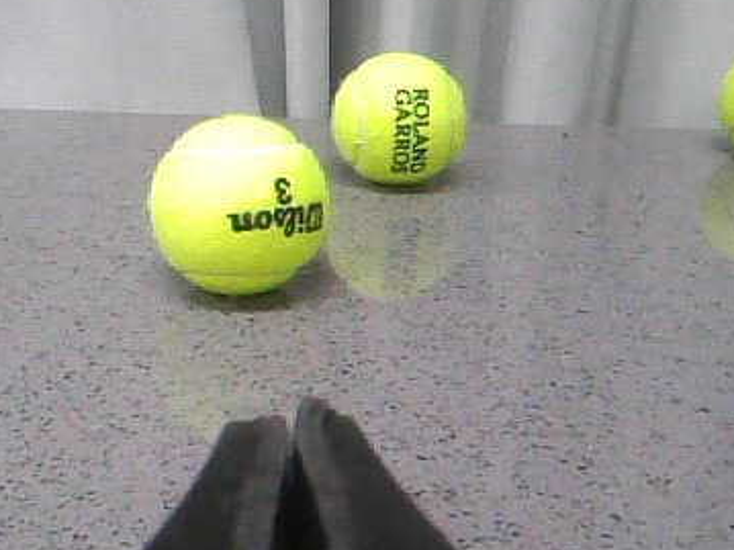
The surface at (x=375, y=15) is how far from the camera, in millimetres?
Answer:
around 630 mm
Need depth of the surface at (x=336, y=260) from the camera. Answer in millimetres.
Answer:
around 420 mm
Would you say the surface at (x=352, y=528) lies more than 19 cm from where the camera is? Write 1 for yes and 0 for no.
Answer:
0
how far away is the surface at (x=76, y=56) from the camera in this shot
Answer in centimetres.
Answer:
around 62.0 cm
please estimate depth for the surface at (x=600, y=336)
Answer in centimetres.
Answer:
around 36.9 cm
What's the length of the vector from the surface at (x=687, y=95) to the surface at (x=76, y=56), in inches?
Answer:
around 15.4 in
